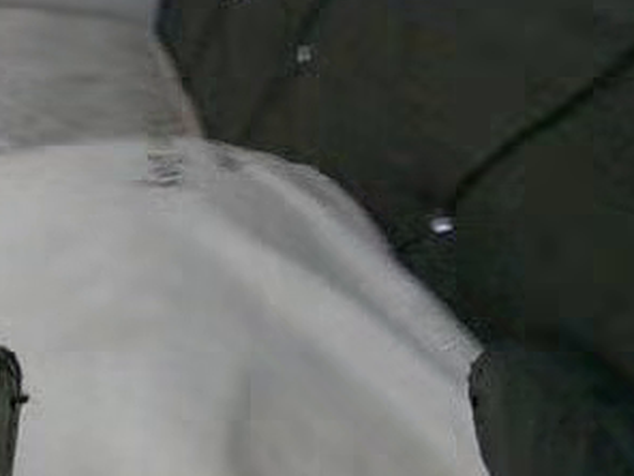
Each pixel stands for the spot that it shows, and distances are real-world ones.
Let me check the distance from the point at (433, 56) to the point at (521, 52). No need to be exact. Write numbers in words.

eighty-eight millimetres

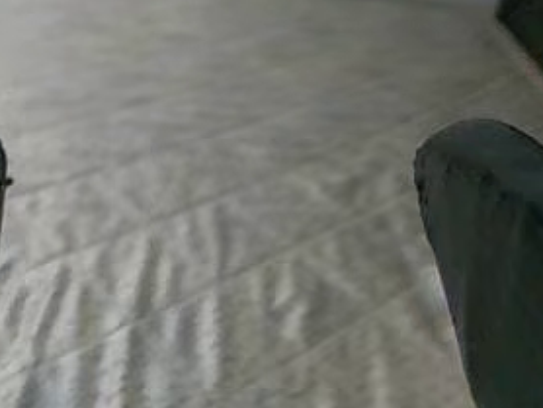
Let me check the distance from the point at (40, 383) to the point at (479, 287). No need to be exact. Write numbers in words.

five hundred forty-three millimetres

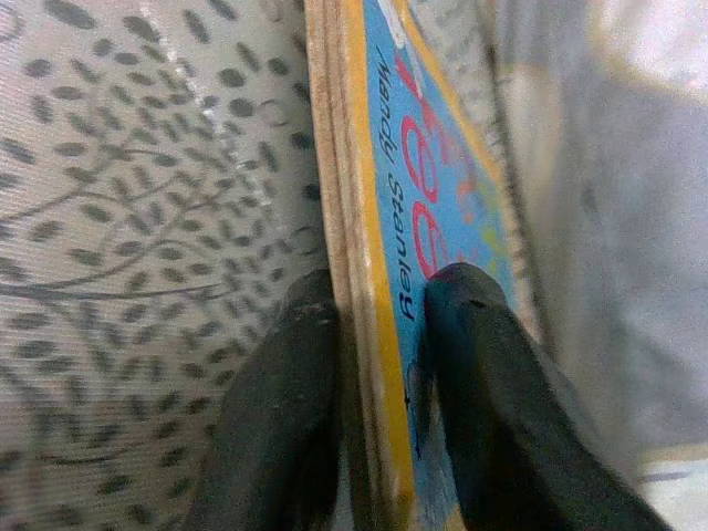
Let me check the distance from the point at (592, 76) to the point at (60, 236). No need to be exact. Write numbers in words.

two hundred seventy-five millimetres

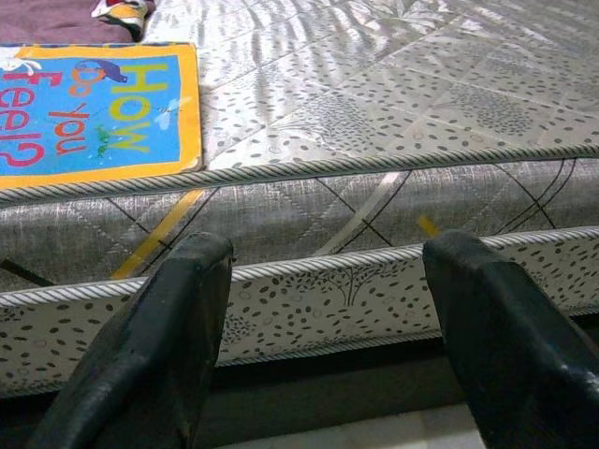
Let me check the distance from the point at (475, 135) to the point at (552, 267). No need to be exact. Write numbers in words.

one hundred forty-seven millimetres

